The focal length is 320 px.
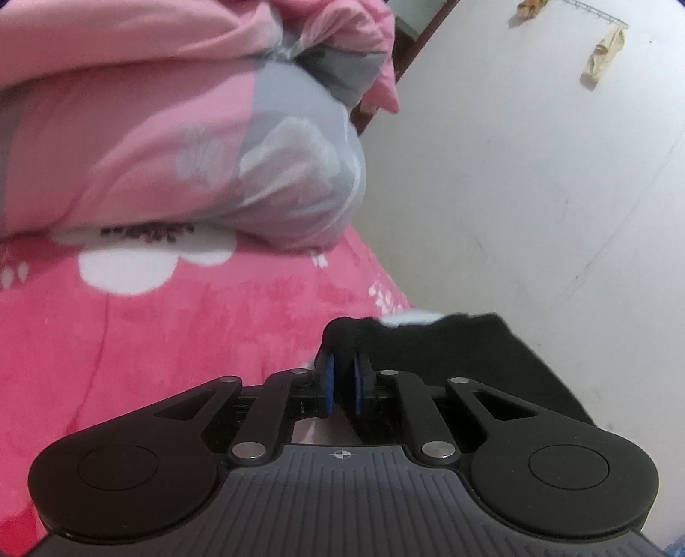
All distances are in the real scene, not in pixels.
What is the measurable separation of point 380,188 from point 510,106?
2.381 ft

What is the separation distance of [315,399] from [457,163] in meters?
1.298

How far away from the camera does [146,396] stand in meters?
0.178

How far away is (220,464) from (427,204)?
1.350 m

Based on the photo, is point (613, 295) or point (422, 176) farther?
point (422, 176)

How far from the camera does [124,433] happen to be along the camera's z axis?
0.058 meters

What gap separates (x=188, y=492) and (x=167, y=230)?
1.008 ft

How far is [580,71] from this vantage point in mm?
765

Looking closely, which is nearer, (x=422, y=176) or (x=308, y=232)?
(x=308, y=232)

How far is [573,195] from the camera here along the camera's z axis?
2.820ft

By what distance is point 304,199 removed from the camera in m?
0.334

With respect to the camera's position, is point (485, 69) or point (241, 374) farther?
point (485, 69)

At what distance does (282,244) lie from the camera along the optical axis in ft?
1.264

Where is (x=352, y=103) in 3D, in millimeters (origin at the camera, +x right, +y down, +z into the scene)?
(11, -282, 451)

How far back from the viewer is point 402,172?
54.95 inches

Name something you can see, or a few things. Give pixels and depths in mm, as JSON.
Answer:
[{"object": "white wall", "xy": [535, 171], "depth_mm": 958}, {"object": "bright pink floral blanket", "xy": [180, 334], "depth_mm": 230}]

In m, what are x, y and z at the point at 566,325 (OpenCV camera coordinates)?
(0.732, 0.144, 0.871)

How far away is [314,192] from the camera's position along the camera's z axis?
335mm
